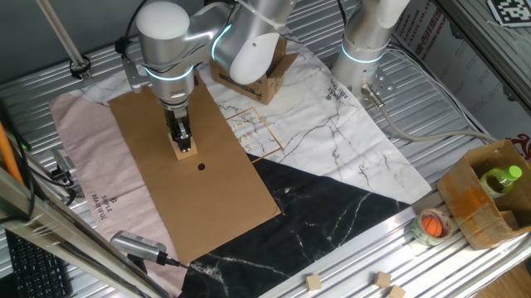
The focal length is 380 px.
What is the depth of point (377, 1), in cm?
89.7
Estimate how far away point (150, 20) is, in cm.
65.9
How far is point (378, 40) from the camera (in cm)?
101.7
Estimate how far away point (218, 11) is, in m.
0.749
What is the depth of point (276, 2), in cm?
65.9
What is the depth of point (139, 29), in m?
0.690
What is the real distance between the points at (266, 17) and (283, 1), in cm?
4.0
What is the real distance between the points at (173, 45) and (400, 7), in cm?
56.7
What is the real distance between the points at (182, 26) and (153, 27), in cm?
5.3
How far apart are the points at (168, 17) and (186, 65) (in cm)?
13.0
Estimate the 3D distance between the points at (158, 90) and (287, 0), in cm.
33.6
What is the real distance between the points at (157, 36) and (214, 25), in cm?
11.1
